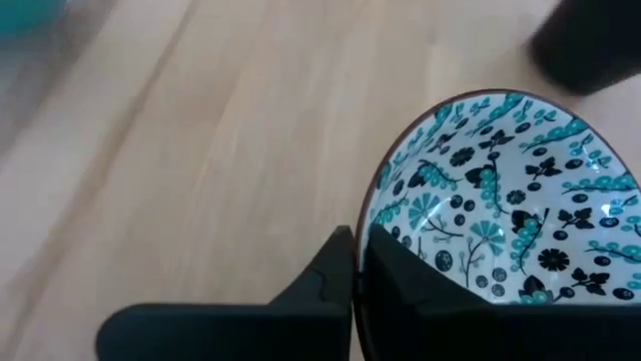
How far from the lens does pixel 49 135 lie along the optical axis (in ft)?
0.58

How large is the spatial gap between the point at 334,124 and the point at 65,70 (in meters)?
0.17

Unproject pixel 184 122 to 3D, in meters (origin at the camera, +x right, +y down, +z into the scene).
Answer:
(-0.084, -0.036, 0.198)

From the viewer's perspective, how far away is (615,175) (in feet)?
0.42

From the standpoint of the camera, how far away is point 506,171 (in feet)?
0.49

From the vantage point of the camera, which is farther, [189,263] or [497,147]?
[189,263]

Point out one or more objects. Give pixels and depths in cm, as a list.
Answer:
- patterned bowl [501, 210]: 15.2 cm

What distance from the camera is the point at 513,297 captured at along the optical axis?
0.14m

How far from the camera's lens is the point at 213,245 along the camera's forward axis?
0.576 feet

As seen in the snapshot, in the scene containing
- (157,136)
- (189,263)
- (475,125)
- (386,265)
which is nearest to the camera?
(386,265)

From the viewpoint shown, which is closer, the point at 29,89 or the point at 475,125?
the point at 475,125

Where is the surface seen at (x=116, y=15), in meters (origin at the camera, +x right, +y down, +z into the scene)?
(-0.138, -0.112, 0.216)

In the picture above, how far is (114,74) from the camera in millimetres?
199

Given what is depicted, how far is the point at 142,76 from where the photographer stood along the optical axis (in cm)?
20.3

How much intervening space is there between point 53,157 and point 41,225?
0.04 meters

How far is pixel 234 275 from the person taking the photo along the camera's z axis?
0.17 metres

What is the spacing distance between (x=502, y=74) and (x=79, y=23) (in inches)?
13.04

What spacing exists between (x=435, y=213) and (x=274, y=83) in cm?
14.1
